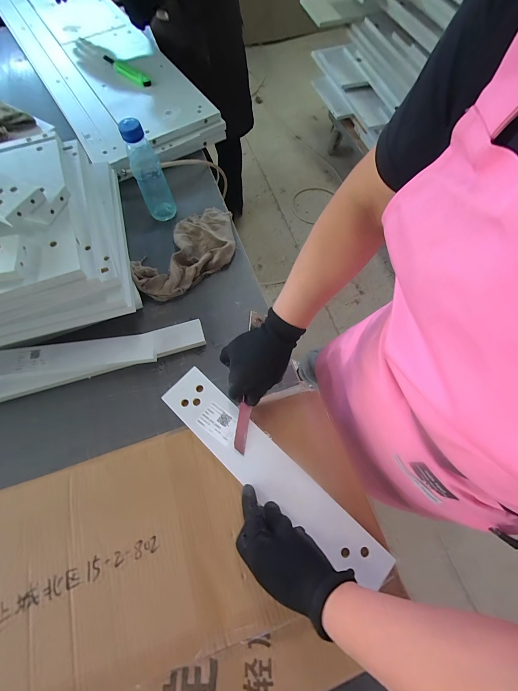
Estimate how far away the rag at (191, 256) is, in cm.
61.5
